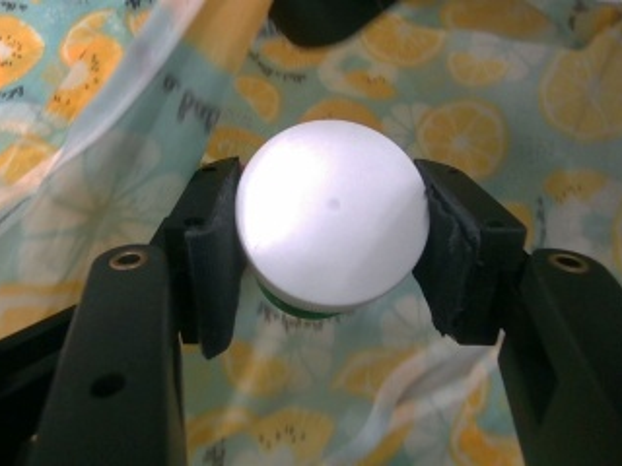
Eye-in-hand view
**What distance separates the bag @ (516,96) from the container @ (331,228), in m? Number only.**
0.202

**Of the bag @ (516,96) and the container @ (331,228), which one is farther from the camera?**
bag

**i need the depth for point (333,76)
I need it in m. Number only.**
0.242

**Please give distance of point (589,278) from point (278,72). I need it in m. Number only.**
0.206

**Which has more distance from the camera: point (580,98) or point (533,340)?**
point (580,98)

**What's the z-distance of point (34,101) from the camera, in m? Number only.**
0.213

